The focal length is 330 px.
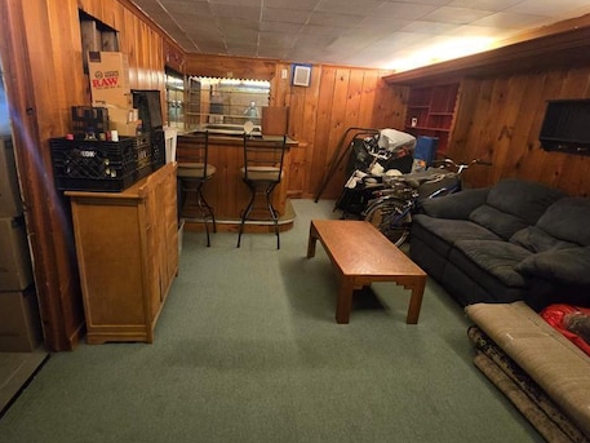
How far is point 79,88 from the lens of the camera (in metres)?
1.82

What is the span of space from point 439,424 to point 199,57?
18.1 ft

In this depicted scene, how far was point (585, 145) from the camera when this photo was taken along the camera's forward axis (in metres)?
2.90

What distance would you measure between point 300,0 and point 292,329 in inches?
97.7

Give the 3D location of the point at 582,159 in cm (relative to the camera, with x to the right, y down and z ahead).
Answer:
(239, -52, 294)

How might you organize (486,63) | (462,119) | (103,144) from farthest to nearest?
1. (462,119)
2. (486,63)
3. (103,144)

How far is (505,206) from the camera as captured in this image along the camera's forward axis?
320 cm

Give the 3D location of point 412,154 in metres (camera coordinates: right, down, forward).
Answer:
(1.69, -0.98, 4.95)

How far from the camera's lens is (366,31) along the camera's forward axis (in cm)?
339

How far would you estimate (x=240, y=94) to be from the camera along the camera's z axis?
252 inches

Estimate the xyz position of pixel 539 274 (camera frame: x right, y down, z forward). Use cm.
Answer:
(150, 33, 216)

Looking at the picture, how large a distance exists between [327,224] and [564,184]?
2.12 m

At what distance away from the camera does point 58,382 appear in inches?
61.9

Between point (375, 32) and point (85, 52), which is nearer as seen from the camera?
point (85, 52)

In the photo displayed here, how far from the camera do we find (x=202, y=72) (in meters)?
5.23

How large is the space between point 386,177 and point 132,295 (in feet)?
10.9

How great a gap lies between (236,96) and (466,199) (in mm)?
4721

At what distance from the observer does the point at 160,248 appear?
2105 millimetres

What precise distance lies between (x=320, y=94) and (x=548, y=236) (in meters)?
3.95

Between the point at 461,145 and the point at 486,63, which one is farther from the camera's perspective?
the point at 461,145

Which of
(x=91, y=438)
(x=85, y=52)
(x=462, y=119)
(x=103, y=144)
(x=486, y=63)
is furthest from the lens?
(x=462, y=119)

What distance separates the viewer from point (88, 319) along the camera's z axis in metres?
1.82

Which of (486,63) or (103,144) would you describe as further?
(486,63)
